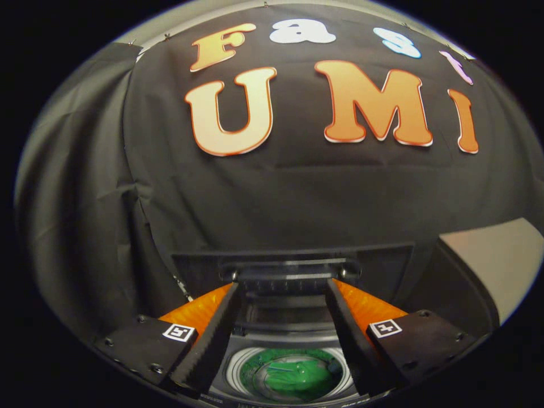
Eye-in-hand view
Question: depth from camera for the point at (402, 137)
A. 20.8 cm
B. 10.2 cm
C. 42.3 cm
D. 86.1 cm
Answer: C. 42.3 cm

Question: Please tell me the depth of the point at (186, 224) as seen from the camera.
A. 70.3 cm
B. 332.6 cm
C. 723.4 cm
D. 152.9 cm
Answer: A. 70.3 cm

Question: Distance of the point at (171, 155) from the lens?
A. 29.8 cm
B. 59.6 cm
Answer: B. 59.6 cm

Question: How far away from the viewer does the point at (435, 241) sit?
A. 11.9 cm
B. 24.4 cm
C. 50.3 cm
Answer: C. 50.3 cm

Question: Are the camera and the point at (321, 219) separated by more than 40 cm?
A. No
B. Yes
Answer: B. Yes

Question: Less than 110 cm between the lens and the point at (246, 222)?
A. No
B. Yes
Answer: B. Yes

